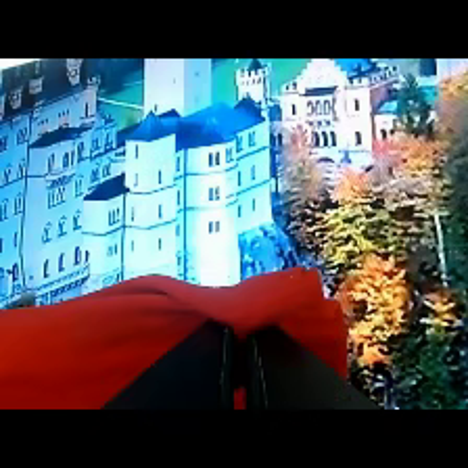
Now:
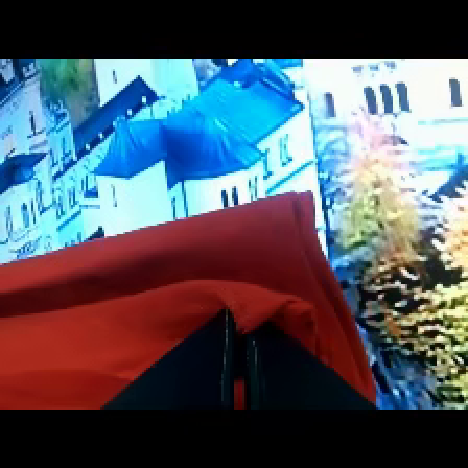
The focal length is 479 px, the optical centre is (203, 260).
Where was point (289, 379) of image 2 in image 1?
on the gripper
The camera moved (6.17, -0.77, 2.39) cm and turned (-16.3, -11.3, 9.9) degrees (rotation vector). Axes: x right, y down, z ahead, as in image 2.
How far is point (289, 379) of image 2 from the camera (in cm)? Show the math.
Match in image 1: it moves with the camera, so can't triangulate
Depth by eye ≈ 11.7 cm
